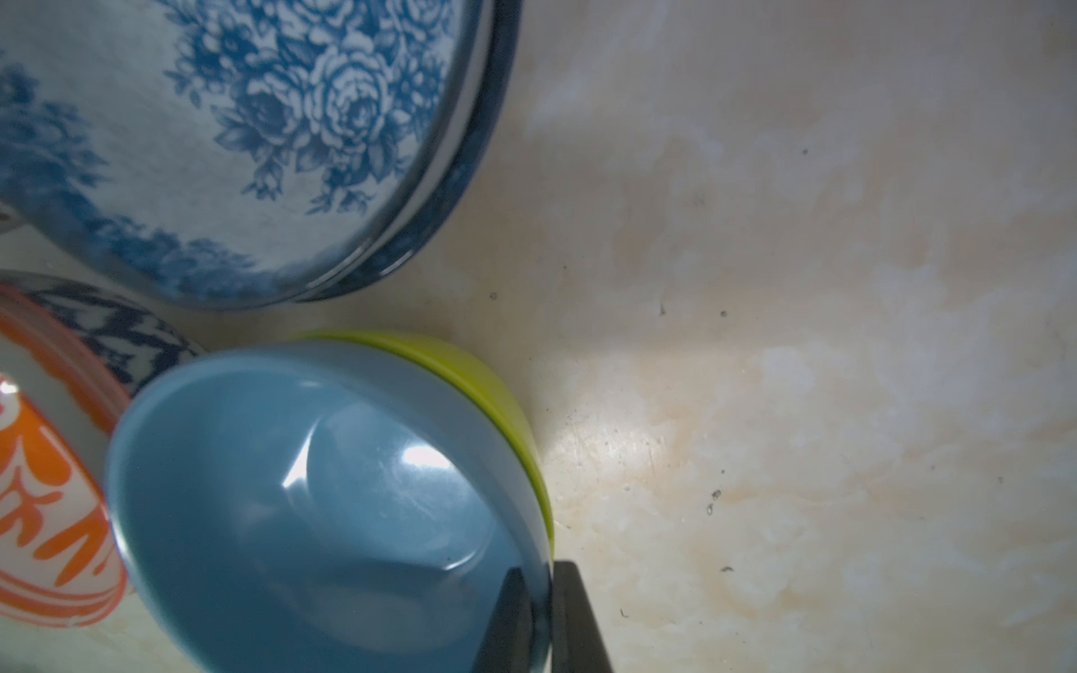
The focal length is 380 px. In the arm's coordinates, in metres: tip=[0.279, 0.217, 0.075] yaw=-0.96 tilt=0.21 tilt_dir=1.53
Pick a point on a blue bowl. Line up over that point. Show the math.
Blue bowl: at (303, 496)
Spot straight below the gripper: (562, 432)
Error right in the picture ≈ -0.082 m
Error up in the picture ≈ -0.007 m
Picture right, in the arm's axes = (cos(yaw), sin(yaw)) = (cos(-0.96), sin(-0.96)) = (0.574, -0.819)
Picture up, in the arm's axes = (-sin(yaw), cos(yaw)) = (0.819, 0.574)
Move = error right * picture right + error up * picture up = -0.082 * (0.574, -0.819) + (-0.007) * (0.819, 0.574) = (-0.053, 0.063) m
New position = tip + move = (0.279, 0.217) + (-0.053, 0.063) = (0.226, 0.280) m
Distance to move = sqrt((-0.053)^2 + 0.063^2) = 0.082 m
Lined up to begin with (within 0.02 m)? 0.082 >= 0.02, so no
